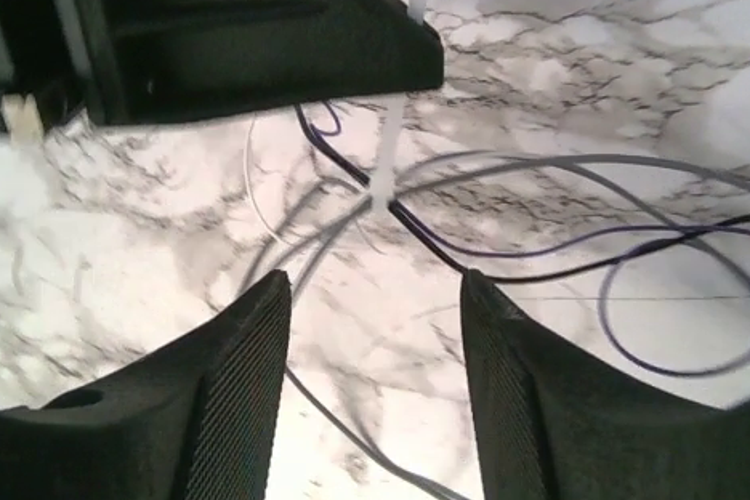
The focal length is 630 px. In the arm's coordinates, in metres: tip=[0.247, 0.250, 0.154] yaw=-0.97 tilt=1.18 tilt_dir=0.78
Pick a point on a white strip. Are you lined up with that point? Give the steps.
White strip: pixel (380, 186)
Where the gripper would land if lowered straight down: (502, 330)
Gap right in the picture ~ -0.056 m
Gap up in the picture ~ 0.071 m
Picture right, in the arm's axes = (cos(yaw), sin(yaw)) = (cos(-0.97), sin(-0.97)) = (0.565, -0.825)
Picture up, in the arm's axes = (-sin(yaw), cos(yaw)) = (0.825, 0.565)
Move = gap right * picture right + gap up * picture up = -0.056 * (0.565, -0.825) + 0.071 * (0.825, 0.565) = (0.027, 0.086) m
Goal = tip + move = (0.247, 0.250) + (0.027, 0.086) = (0.274, 0.336) m
Length of the move = sqrt(0.027**2 + 0.086**2) = 0.090 m
Lined up (within 0.02 m)? 0.090 >= 0.02, so no
